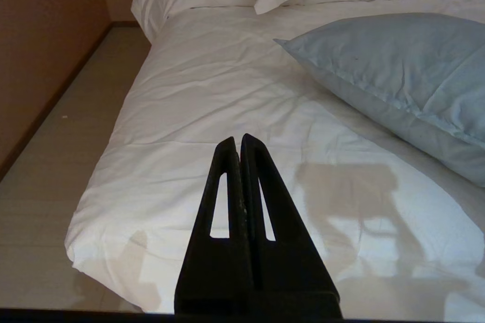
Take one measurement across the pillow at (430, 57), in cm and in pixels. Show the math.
Actual size ≈ 20.1 cm
Edge pixels: (387, 127), (456, 18)
Size in the image = √((456 − 387)² + (127 − 18)²) = 129 px
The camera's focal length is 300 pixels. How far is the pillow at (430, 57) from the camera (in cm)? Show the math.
Distance = focal length × actual size / size in the image = 300 × 20.1 / 129 = 46.7 cm
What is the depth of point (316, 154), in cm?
48.1
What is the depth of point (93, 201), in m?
0.454
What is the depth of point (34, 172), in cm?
136.6
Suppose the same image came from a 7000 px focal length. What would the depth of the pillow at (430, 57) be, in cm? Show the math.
Distance = focal length × actual size / size in the image = 7000 × 20.1 / 129 = 1090.7 cm
